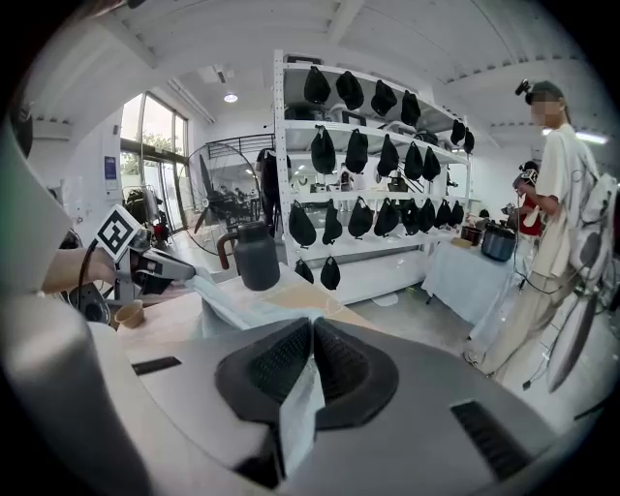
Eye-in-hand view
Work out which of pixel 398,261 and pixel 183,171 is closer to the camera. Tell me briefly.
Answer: For pixel 398,261 versus pixel 183,171, closer to the camera is pixel 398,261.
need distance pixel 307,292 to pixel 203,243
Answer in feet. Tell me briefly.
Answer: Measured point to point, pixel 307,292 and pixel 203,243 are 10.0 feet apart.
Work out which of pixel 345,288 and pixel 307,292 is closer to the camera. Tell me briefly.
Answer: Of pixel 345,288 and pixel 307,292, the one in front from the camera's view is pixel 307,292.
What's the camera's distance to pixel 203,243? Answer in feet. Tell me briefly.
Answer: The estimated depth of pixel 203,243 from the camera is 8.4 feet.
